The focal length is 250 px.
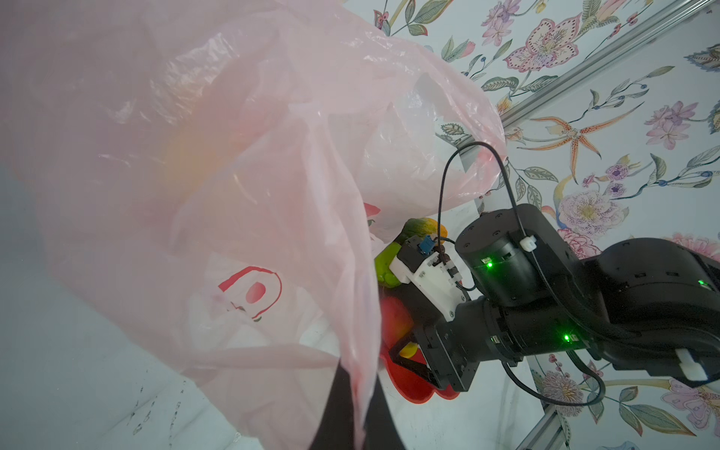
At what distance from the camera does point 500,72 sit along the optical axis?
0.666 meters

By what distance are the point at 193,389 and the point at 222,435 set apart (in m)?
0.046

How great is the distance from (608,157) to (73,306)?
969mm

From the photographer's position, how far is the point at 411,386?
1.024ft

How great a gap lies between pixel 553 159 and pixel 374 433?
0.875m

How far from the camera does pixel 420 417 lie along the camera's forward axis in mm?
360

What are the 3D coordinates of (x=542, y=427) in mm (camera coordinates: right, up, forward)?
(418, -437, 565)

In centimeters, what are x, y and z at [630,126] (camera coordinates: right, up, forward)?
(65.5, 20.9, 60.1)

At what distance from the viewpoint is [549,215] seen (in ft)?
2.295

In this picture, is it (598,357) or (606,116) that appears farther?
(606,116)

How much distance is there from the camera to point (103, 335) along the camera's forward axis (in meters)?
0.195

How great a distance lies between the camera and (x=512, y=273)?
0.199m

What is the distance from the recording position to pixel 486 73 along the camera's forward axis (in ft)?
2.181

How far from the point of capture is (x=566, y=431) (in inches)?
24.17

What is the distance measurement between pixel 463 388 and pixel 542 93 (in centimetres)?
81.6

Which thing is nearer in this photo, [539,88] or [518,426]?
[518,426]

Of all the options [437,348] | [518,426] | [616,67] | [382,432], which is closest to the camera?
[382,432]

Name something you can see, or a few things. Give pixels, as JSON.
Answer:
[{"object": "green-orange mango", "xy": [423, 225]}]
